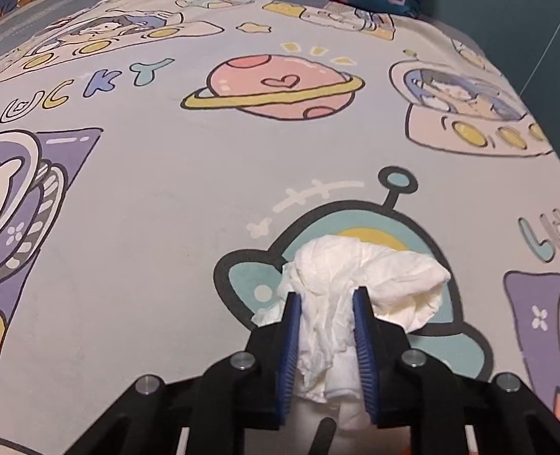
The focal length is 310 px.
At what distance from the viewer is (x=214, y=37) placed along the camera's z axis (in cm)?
36.4

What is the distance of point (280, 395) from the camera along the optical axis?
68 mm

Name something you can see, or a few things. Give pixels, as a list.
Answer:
- crumpled white paper tissue [367,281]

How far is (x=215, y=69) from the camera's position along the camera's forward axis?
11.86 inches

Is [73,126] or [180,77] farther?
[180,77]

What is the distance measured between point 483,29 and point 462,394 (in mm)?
1548

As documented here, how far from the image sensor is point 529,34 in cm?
86.6

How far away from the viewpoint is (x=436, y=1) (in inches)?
38.16

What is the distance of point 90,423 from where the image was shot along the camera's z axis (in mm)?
104

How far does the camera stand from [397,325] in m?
0.09

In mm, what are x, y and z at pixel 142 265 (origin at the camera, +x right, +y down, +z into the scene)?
(-78, 21, 164)

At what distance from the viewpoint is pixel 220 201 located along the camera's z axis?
19.8 cm

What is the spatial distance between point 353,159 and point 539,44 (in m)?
1.50

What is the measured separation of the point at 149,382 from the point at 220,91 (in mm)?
265

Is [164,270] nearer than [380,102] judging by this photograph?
Yes

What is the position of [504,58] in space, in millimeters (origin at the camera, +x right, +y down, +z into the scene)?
(1012, -798, 1013)

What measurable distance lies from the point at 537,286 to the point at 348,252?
172 mm

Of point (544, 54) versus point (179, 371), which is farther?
point (544, 54)
